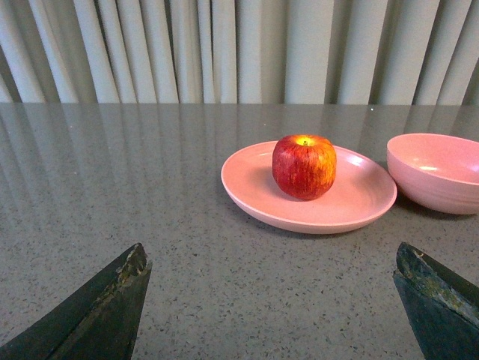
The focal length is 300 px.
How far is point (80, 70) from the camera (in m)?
0.693
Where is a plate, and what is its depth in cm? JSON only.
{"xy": [254, 188], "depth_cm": 35.3}
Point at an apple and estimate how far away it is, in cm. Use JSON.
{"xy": [303, 166], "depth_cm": 29.6}
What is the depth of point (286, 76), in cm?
71.3
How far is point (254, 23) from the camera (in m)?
0.627
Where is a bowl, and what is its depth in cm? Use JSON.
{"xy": [438, 168], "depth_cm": 38.5}
